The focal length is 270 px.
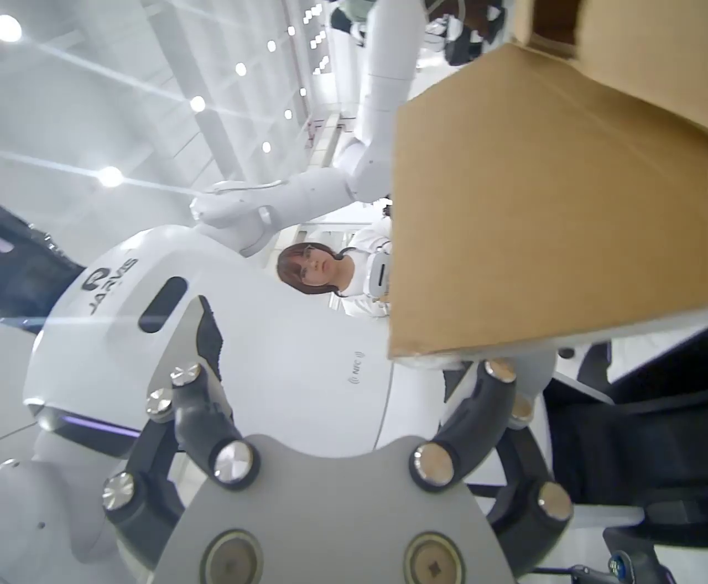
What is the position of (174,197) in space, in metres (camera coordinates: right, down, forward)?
(-2.521, -1.205, 3.785)

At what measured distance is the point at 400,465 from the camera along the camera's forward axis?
2.28 inches

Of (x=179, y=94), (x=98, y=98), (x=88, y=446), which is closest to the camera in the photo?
(x=88, y=446)

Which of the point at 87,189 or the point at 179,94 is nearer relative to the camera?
the point at 87,189

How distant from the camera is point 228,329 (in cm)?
29.4

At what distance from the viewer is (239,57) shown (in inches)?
175.82

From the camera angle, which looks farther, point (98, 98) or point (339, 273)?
point (98, 98)

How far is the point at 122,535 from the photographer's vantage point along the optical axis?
0.051 m

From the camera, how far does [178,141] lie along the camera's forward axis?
149.30 inches

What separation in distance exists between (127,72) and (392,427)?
186.95 inches

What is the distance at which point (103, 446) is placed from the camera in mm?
259

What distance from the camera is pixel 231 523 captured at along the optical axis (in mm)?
48

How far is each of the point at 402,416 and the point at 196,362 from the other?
0.845ft

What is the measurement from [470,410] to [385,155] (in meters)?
0.486

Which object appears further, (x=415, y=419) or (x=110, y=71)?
(x=110, y=71)

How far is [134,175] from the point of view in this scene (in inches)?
130.67

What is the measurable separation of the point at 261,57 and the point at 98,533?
6.658 meters

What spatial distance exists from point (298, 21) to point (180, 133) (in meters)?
3.773

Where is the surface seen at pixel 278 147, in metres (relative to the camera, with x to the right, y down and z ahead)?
(-1.524, -2.928, 5.792)

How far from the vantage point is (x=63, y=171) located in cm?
255.9

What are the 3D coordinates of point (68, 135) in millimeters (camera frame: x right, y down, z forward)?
(-2964, -1544, 2555)

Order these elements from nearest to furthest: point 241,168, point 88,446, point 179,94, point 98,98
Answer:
point 88,446 → point 98,98 → point 179,94 → point 241,168

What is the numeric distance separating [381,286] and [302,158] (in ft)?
21.063
